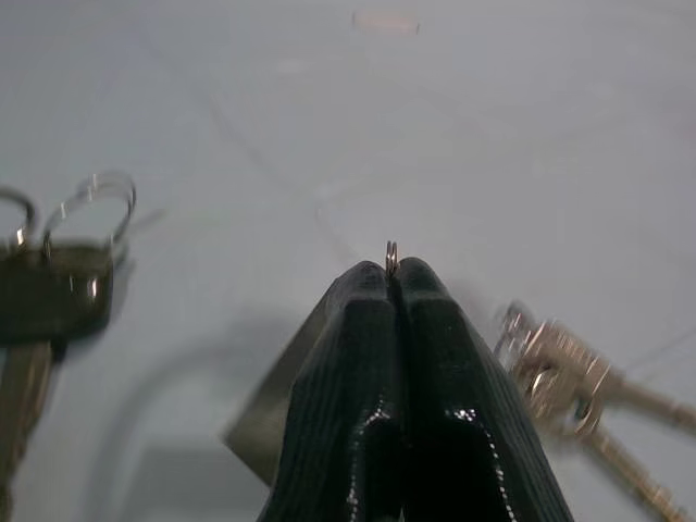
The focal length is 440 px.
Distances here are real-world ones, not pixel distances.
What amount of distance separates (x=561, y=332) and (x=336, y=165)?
0.10 meters

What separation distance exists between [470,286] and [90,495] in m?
0.11

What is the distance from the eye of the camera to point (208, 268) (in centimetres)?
13.3

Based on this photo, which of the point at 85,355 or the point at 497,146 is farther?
the point at 497,146

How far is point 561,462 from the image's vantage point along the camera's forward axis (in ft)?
0.34

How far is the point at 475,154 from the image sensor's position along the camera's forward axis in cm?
19.1

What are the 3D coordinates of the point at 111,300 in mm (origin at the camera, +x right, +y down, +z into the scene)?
(-66, 12, 122)

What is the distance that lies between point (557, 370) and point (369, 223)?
7.4 cm

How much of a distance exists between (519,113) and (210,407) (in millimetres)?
201

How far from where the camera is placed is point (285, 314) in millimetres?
123

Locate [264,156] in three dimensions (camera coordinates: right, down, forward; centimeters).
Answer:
(-3.3, -4.0, 17.6)

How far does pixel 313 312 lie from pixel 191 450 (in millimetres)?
46

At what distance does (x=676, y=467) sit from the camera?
10.3 centimetres

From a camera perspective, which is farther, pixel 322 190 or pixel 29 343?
pixel 322 190

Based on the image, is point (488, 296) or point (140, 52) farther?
point (140, 52)

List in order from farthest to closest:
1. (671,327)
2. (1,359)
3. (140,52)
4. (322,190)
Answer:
(140,52)
(322,190)
(671,327)
(1,359)

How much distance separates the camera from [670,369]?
0.12m

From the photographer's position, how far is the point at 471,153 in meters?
0.19

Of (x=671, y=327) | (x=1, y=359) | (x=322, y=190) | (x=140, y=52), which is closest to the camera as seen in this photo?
(x=1, y=359)

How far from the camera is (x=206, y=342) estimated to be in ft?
0.38

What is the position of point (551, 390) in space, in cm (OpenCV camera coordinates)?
(5.3, 3.5, 11.4)

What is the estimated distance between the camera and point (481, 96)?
9.16 inches

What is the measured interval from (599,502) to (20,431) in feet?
0.43
